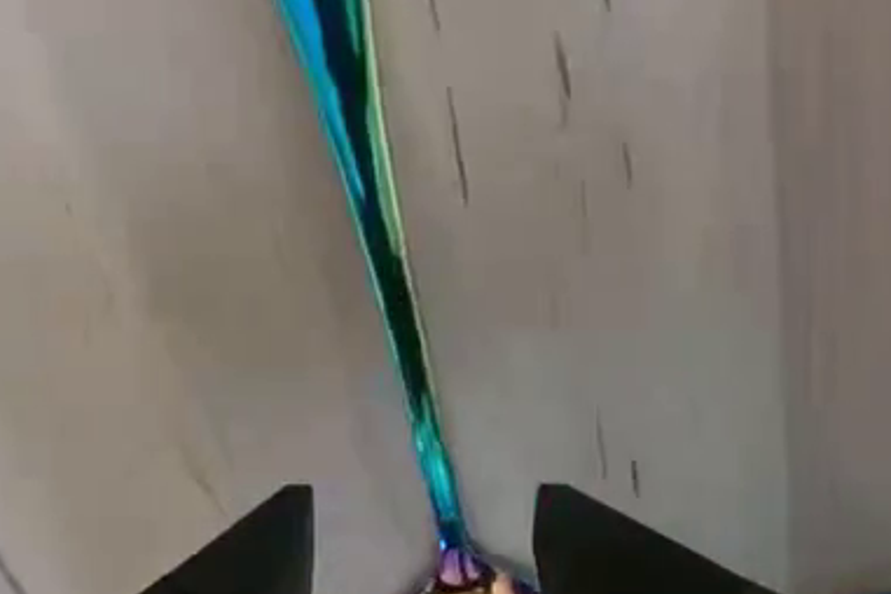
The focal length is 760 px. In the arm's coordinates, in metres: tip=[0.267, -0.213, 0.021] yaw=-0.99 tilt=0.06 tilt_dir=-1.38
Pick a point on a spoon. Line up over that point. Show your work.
Spoon: pixel (391, 307)
Going straight down, the gripper lands at: (403, 435)
Gap right in the image ≈ -0.003 m
Gap up in the image ≈ 0.023 m
Image right, in the arm's axes = (cos(yaw), sin(yaw)) = (cos(-0.99), sin(-0.99)) = (0.549, -0.836)
Image up, in the arm's axes = (-sin(yaw), cos(yaw)) = (0.836, 0.549)
Move = gap right × image right + gap up × image up = -0.003 × (0.549, -0.836) + 0.023 × (0.836, 0.549) = (0.018, 0.015) m
Target = tip + move = (0.267, -0.213) + (0.018, 0.015) = (0.285, -0.198) m
Distance to move = √(0.018² + 0.015²) = 0.023 m
Lined up to begin with (within 0.02 m)? 0.023 ≥ 0.02, so no
